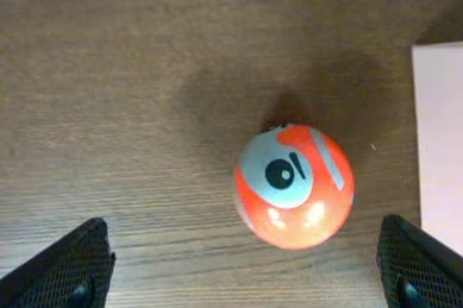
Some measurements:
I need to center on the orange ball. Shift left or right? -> right
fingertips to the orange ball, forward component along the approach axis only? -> approximately 0.065 meters
